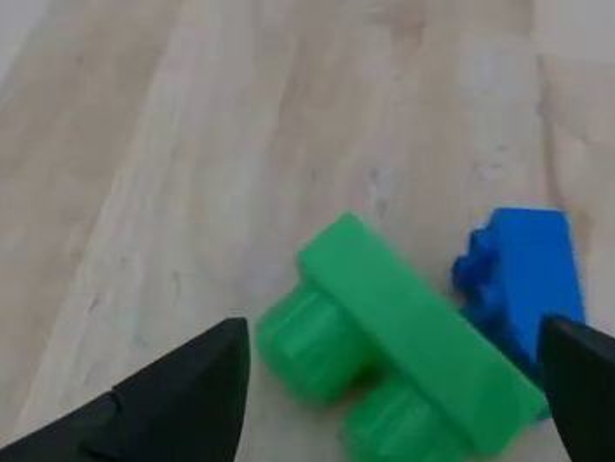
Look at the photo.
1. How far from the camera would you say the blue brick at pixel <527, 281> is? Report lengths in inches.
5.3 in
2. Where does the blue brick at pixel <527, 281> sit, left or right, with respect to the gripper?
Right
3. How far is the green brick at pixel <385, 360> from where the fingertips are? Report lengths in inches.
1.1 in
